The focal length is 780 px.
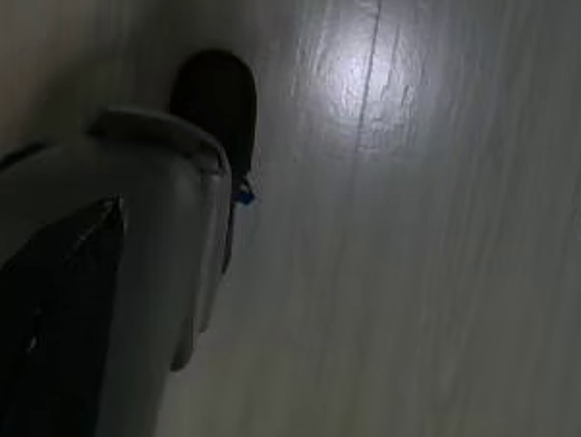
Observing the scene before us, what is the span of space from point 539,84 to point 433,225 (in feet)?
0.472

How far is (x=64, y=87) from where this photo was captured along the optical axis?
24.11 inches

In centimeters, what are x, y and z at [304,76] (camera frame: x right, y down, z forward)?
(1.1, -11.4, 62.1)

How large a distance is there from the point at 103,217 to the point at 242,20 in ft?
1.700

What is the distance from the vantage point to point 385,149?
2.096ft

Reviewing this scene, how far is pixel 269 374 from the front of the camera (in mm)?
680

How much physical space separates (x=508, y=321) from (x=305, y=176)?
0.213 meters

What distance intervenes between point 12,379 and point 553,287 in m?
0.643

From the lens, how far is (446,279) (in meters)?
0.667

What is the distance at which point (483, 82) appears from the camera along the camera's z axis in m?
0.626

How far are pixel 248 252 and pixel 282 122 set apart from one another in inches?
4.40

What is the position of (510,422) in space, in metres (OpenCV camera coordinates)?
(0.190, 0.174, 0.701)

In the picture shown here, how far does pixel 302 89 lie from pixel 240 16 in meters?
0.076

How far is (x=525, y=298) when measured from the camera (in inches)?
26.44

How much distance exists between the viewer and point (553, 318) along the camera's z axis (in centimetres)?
67.6

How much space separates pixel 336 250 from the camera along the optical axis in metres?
0.659

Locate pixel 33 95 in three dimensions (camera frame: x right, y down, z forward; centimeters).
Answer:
(-20.3, -9.7, 61.3)

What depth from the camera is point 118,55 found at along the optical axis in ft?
1.995
